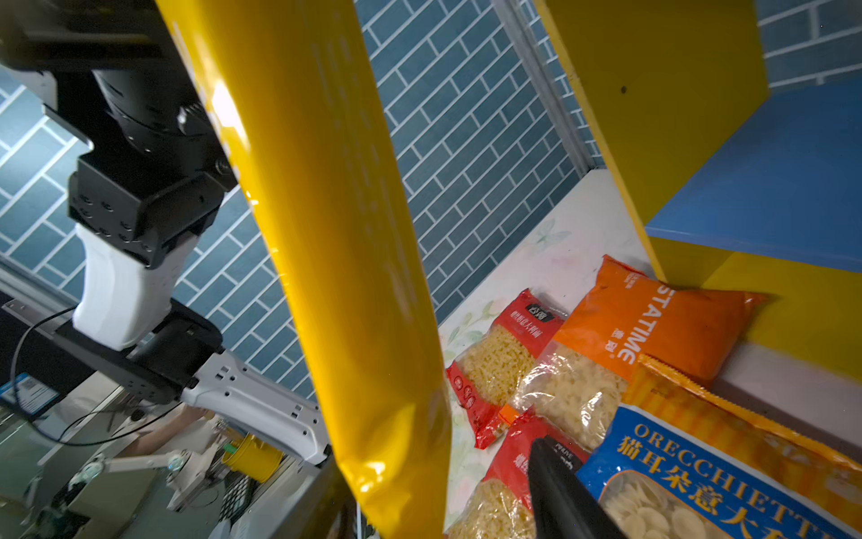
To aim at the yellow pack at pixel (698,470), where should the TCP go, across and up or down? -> 8.1 in to the right, then 5.6 in down
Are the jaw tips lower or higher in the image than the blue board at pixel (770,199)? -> lower
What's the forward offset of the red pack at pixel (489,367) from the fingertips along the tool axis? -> 12.2 in
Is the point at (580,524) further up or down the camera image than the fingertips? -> down
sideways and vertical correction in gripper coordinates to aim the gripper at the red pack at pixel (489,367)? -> 3.4 in to the right, then 9.6 in down
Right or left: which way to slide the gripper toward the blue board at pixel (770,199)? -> right
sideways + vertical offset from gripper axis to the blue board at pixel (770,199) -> 11.3 in to the right, then 1.2 in up
